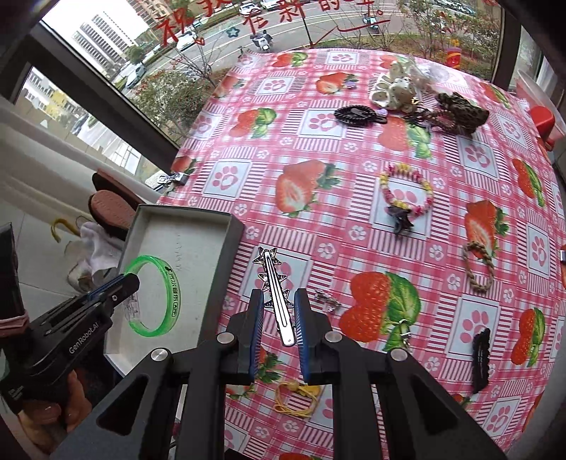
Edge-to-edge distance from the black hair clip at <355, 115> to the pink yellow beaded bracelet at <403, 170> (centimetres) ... 8.2
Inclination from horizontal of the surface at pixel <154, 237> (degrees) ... 2
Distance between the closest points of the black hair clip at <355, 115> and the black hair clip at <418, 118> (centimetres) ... 3.1
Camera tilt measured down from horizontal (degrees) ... 64
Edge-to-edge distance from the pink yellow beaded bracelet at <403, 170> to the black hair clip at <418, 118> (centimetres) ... 8.5
